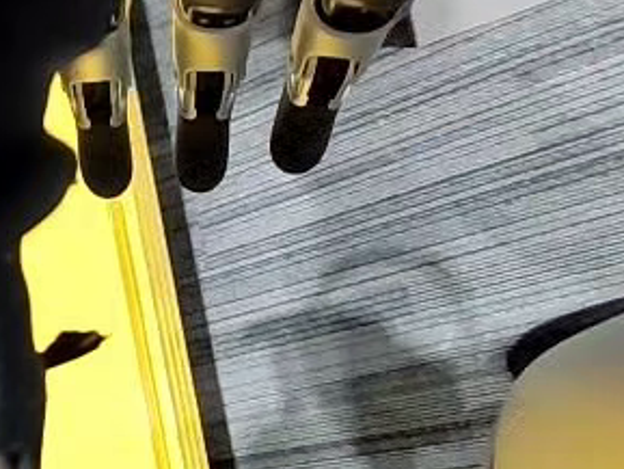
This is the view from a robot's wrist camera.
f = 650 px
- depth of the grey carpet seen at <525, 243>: 0.56 meters
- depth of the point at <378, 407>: 0.58 meters
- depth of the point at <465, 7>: 0.55 meters
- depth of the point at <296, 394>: 0.59 meters
